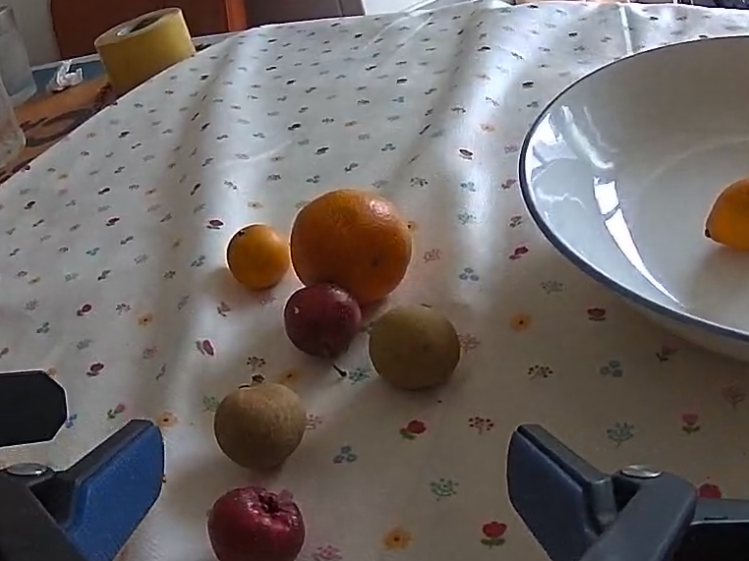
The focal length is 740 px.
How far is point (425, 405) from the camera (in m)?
0.220
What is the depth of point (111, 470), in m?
0.107
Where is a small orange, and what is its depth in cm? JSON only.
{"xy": [347, 236], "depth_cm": 25.3}
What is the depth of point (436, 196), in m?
0.306
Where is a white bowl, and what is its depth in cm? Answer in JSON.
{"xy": [625, 165], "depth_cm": 27.2}
